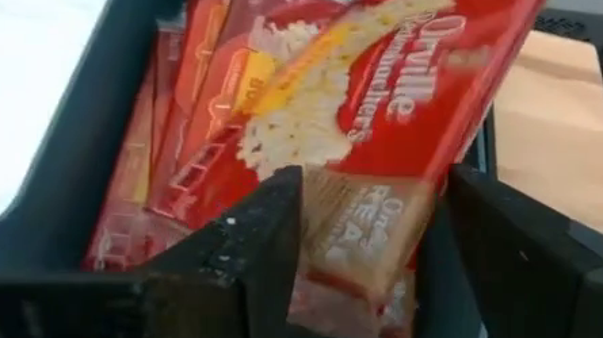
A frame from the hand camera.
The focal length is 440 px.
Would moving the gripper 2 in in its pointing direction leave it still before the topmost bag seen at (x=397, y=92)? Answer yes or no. No.
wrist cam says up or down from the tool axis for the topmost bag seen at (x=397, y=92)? Go up.
